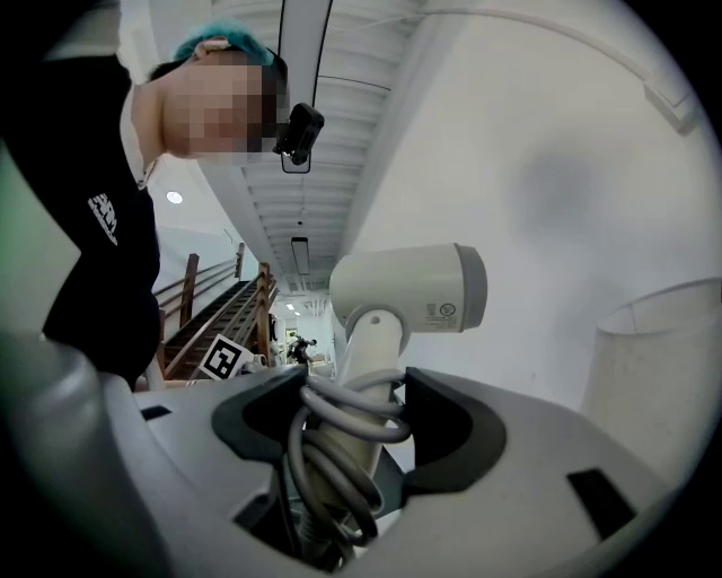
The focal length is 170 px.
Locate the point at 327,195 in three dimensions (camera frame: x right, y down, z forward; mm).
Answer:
(-372, -996, 1782)

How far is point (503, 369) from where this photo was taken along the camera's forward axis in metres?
0.359

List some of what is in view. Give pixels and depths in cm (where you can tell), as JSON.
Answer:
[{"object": "grey cord", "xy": [334, 447]}, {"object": "hair dryer barrel", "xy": [412, 287], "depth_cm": 12.4}]

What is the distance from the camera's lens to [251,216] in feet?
5.427

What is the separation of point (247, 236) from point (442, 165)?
2.229 metres

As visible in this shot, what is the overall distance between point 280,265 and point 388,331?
12.109 ft

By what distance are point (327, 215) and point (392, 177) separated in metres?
1.354

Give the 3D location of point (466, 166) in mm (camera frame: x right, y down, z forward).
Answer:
(343, -382, 436)

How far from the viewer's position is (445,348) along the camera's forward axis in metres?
0.599

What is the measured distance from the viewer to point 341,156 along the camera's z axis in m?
1.320

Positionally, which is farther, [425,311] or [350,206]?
[350,206]

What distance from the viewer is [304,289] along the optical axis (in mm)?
4561

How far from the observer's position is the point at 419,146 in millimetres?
641

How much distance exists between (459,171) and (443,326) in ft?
1.960

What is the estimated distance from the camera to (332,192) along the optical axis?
1746 mm

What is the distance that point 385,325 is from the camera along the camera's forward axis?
12.0 centimetres

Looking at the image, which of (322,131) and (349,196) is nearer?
(322,131)

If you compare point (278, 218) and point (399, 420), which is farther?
point (278, 218)
